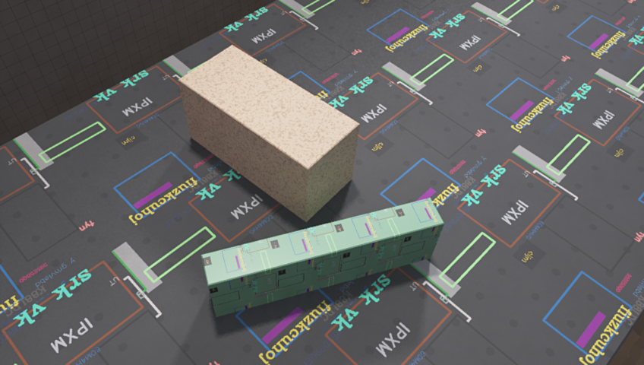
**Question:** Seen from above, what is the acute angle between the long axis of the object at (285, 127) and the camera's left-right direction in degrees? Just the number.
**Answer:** 40

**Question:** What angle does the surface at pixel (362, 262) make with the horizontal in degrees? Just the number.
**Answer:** 90

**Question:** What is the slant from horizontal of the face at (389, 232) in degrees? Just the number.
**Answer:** 1

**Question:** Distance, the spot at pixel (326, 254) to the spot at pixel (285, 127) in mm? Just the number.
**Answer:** 116

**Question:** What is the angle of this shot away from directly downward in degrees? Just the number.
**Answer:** 38

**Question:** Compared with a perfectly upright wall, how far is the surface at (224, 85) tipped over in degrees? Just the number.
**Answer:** 90

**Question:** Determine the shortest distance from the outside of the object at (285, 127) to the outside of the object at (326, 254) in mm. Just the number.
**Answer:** 39

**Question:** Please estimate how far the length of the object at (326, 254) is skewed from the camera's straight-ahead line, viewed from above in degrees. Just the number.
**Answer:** 69

